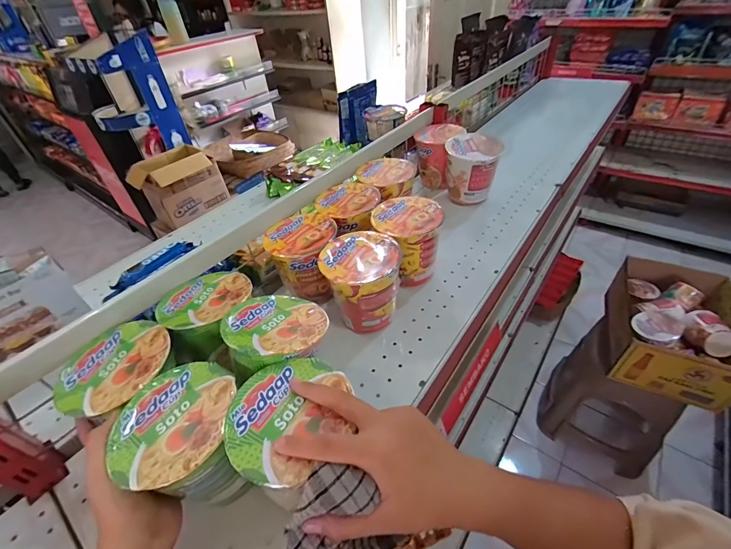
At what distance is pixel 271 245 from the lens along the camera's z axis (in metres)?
0.479

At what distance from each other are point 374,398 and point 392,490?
171 mm

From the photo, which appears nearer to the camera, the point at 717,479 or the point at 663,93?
the point at 717,479

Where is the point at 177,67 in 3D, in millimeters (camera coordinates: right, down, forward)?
(-1185, -1308, 2149)

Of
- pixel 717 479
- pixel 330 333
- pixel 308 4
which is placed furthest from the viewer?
pixel 308 4

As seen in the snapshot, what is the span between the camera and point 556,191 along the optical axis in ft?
2.329

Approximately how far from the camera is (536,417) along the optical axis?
4.519ft

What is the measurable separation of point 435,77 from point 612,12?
86.2 cm

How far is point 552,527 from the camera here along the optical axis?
0.281m

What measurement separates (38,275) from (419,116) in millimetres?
721

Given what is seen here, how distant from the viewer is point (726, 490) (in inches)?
47.78

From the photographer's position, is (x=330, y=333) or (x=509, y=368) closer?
(x=330, y=333)

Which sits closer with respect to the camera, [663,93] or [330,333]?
[330,333]

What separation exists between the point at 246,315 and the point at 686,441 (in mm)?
1708

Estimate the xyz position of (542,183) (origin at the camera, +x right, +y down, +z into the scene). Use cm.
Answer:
(38.2, -19.7, 73.5)

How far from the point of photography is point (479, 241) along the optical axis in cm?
61.4

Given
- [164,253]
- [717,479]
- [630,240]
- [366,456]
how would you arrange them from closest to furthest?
1. [366,456]
2. [164,253]
3. [717,479]
4. [630,240]

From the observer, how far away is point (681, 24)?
5.007 ft

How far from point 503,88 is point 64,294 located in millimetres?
1218

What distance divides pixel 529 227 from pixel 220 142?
234.1 centimetres

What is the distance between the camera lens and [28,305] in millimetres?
463

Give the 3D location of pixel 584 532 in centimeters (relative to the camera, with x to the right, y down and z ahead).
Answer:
(18.4, 21.7, 28.6)

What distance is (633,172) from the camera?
2.011 meters
